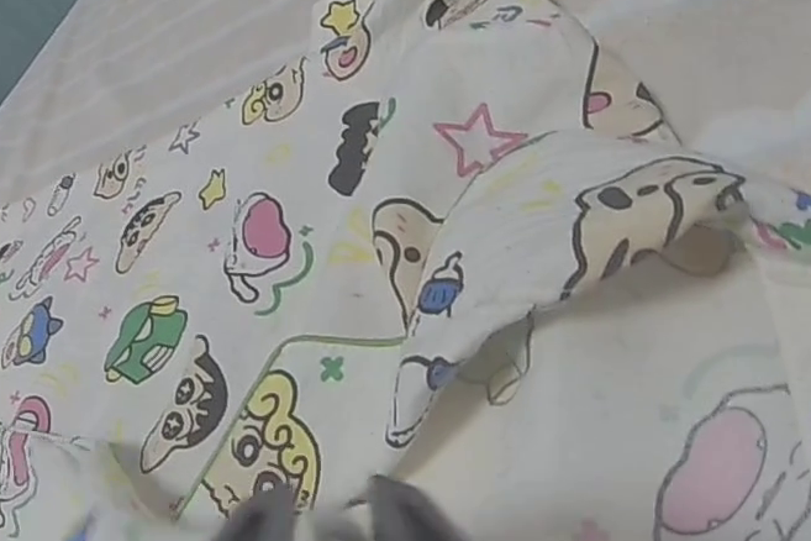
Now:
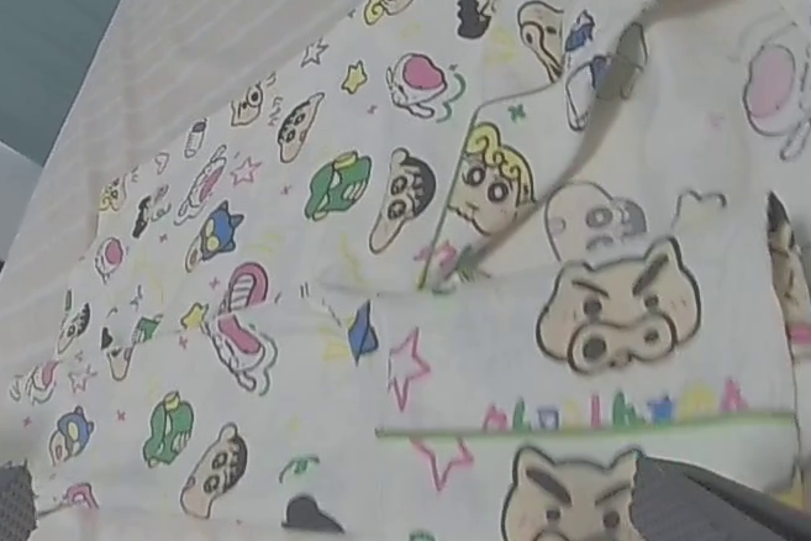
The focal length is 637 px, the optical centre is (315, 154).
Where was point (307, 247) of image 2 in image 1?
[93, 410]
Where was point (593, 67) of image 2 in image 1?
[432, 370]
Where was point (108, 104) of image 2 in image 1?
[31, 104]
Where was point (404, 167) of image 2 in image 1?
[198, 367]
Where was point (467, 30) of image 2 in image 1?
[340, 178]
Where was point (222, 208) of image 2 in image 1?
[47, 304]
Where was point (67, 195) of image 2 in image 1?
out of view
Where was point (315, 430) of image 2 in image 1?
out of view
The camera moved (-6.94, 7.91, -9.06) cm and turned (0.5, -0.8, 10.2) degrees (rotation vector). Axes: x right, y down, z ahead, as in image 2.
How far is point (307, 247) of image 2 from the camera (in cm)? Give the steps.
In image 1: (93, 410)
Lens distortion: too large to triangulate
Depth by eye ≈ 35.1 cm
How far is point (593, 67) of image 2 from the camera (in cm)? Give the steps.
In image 1: (432, 370)
Lens distortion: too large to triangulate
Depth by eye ≈ 23.4 cm
